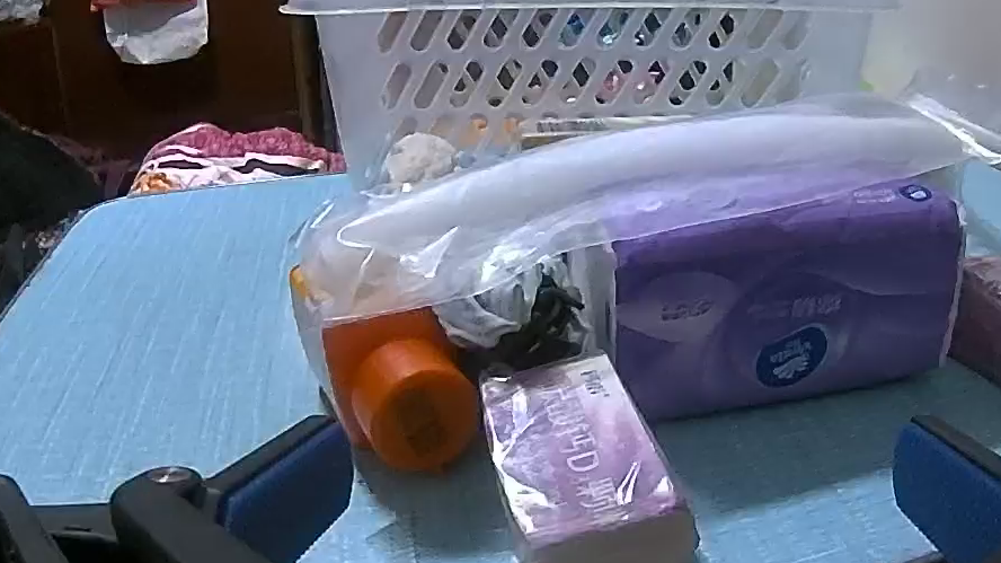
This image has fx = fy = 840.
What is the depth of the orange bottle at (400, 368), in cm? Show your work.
True span ≈ 4.5 cm
Opposite edges: (389, 314), (422, 469)
Span in the image = sqrt((422 - 389)^2 + (469 - 314)^2) = 158 px
Distance from the camera = focal length * true span / span in the image = 840 * 4.5 / 158 = 23.9 cm
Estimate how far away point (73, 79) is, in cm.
222.4
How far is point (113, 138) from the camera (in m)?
2.324
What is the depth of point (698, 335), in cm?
25.1
